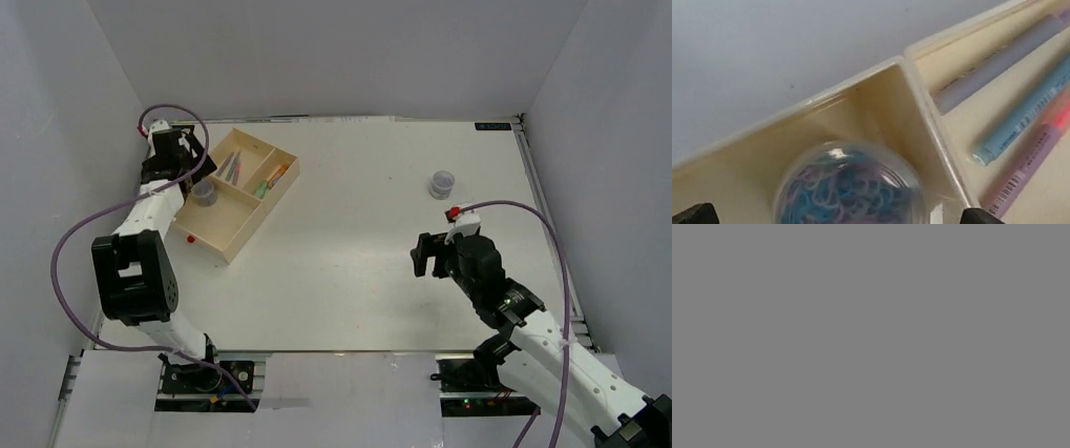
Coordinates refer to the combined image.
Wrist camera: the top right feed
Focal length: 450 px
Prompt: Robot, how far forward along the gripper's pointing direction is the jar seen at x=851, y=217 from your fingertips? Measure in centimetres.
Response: Estimated 0.9 centimetres.

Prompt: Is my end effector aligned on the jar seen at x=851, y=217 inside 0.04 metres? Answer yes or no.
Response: yes

